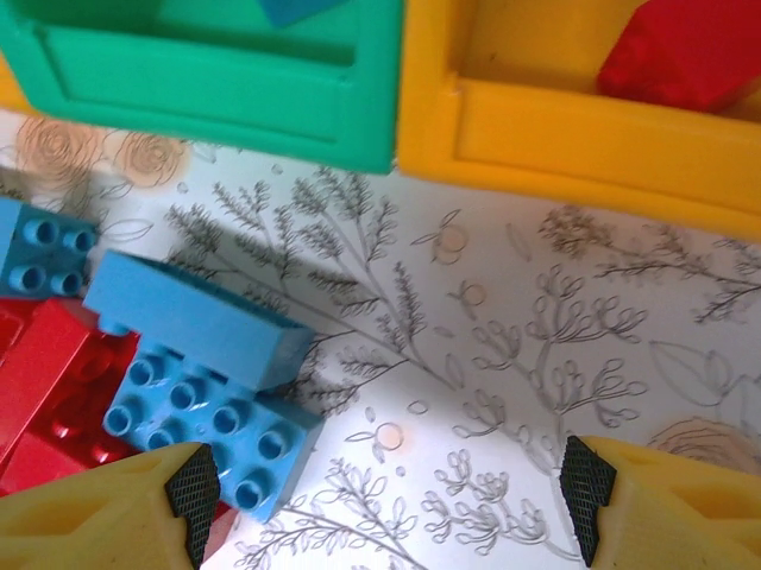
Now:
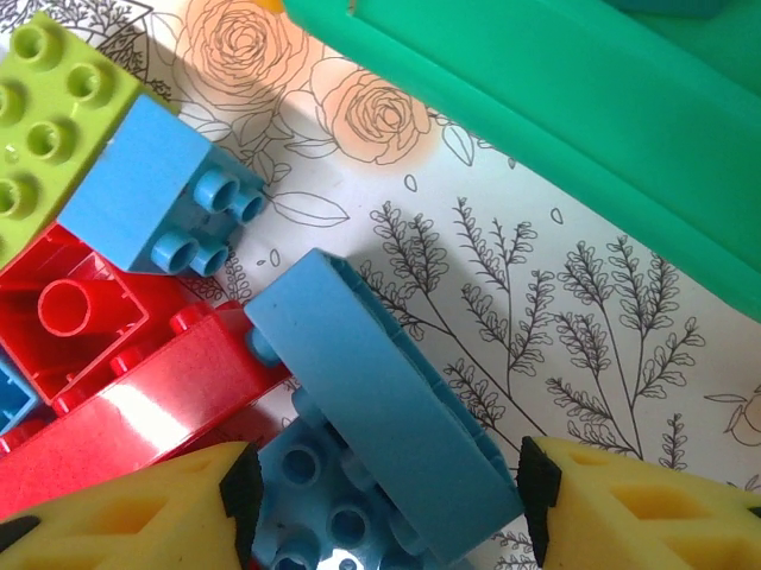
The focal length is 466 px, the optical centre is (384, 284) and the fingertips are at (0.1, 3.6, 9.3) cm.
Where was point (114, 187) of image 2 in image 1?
out of view
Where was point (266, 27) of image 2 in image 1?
[68, 131]
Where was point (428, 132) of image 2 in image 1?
[183, 152]
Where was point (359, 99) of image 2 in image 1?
[136, 149]
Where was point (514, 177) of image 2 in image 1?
[243, 158]
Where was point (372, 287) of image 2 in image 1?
[180, 262]
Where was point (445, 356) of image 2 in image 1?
[240, 287]
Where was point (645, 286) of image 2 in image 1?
[347, 189]
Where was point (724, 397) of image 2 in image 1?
[423, 238]
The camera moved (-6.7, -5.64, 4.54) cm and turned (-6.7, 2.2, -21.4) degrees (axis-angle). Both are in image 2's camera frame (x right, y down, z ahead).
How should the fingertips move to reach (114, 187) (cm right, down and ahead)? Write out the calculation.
In image 1: out of view, so can't triangulate
Estimated depth ≈ 9.3 cm
Right of the camera = (x − centre x) × depth ÷ focal length = (114 − 384) × 9.3 ÷ 466 = -5.4 cm
Down from the camera = (y − centre y) × depth ÷ focal length = (187 − 284) × 9.3 ÷ 466 = -1.9 cm
From the fingertips = (right, down, depth) − fingertips = (-5.4, -1.9, 9.3) − (0.1, 3.6, 9.3) = (-5.5, -5.5, 0.0) cm
Between the fingers? no
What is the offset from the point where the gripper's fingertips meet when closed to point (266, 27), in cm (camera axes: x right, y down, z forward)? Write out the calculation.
In image 1: (68, 131)
Lens distortion: small
Without the rotation = (68, 131) rotated by (6.7, -2.2, 21.4) degrees = (117, -56)
Disparity in x = 117 − 266 = -149 px
Pixels from centre = 117 − 384 = -267 px
Depth = (focal length × move right − pixels from centre × move ahead) ÷ disparity = (466 × (-6.7) − (-267) × 4.54) ÷ (-149) = (-3122.2 − (-1212.18)) ÷ (-149) = -1910.02 ÷ (-149) = 12.8 cm
Right of the camera = (x − centre x) × depth ÷ focal length = (266 − 384) × 12.8 ÷ 466 = -3.2 cm
Down from the camera = (y − centre y) × depth ÷ focal length = (27 − 284) × 12.8 ÷ 466 = -7.1 cm
From the fingertips = (right, down, depth) − fingertips = (-3.2, -7.1, 12.8) − (0.1, 3.6, 9.3) = (-3.3, -10.7, 3.5) cm
Between the fingers? no
